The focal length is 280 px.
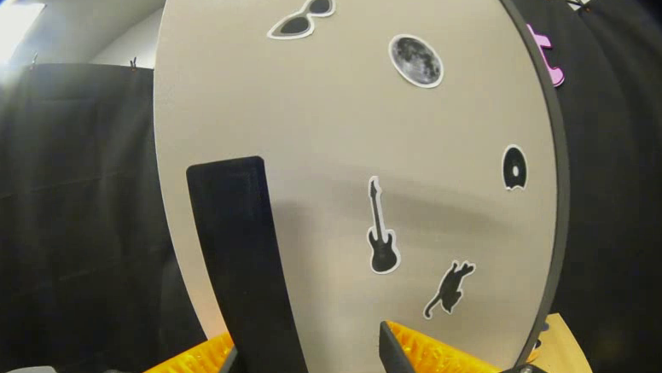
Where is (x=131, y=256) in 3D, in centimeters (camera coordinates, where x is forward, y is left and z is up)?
(74.5, 67.6, -25.5)

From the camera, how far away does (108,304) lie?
666 mm

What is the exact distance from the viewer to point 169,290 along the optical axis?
77.9 cm

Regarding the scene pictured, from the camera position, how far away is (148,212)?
78.5 centimetres

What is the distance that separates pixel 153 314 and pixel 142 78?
100.0cm

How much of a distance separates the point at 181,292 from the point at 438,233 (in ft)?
3.04

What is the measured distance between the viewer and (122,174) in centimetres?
75.9

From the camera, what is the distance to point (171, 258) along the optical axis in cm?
79.6

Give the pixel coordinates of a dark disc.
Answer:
(513, 167)

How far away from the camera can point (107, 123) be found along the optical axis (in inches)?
29.11

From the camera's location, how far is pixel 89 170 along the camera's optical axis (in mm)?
691

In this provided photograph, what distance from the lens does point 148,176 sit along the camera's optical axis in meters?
0.79

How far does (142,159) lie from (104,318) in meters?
0.68

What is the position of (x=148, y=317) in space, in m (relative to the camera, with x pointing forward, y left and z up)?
(0.734, 0.655, -0.523)

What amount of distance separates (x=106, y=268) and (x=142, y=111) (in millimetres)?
648
